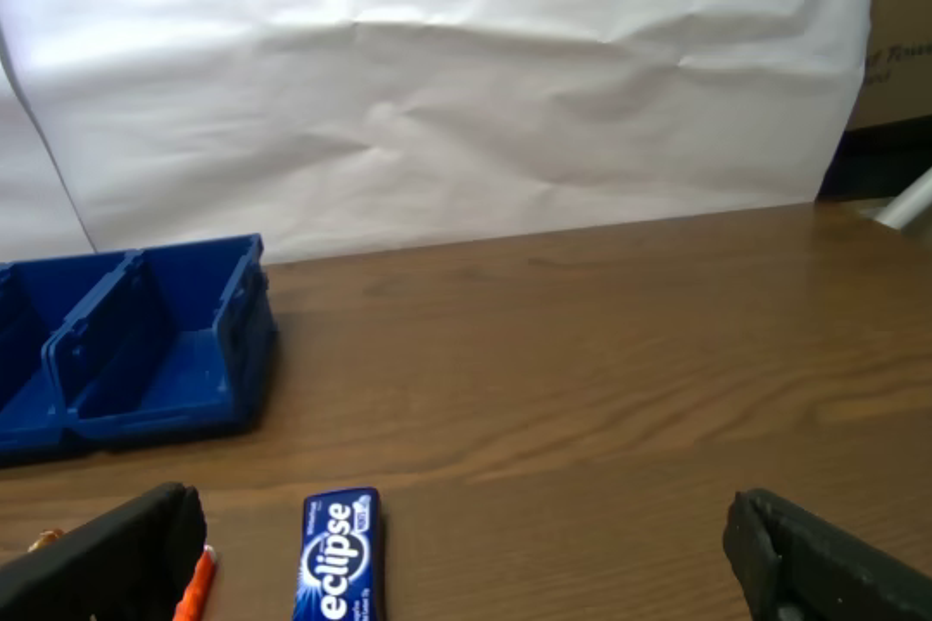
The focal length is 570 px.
**Is the blue tray at column 99, row 347 inside 200 millimeters of the manipulator's finger tips?
Options: No | Yes**
No

**Relative to my fingertips, how far to the side is the blue pack at column 340, row 577?
Options: right: 60 millimeters | left: 60 millimeters**
left: 60 millimeters

**Up or down relative to the camera picture to get the arm pointing at the blue pack at column 340, row 577?
Options: down | up**
down

**How deep is the blue pack at column 340, row 577 relative to the fingertips, in the gripper's pointing direction?
Options: 93 millimeters | 195 millimeters**
93 millimeters

